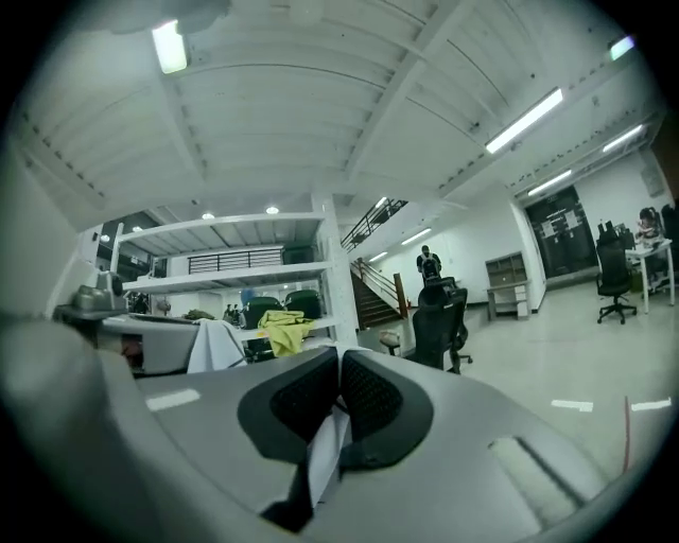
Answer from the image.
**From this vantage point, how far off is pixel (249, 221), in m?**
About 1.08 m.

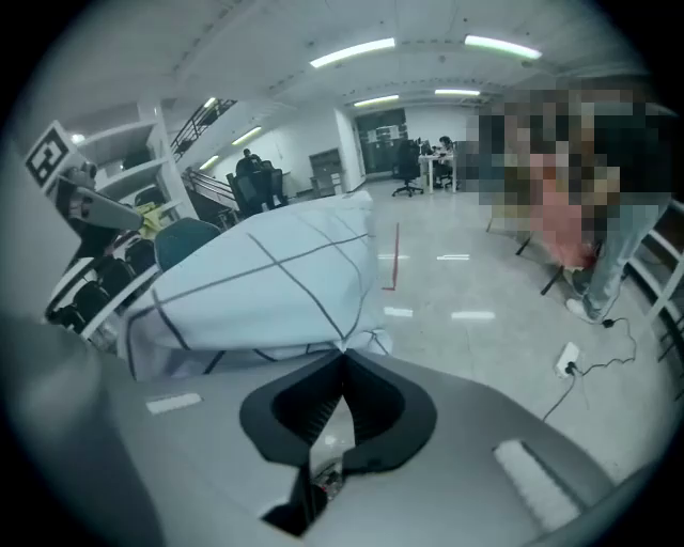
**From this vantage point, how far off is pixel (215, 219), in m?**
About 3.48 m.

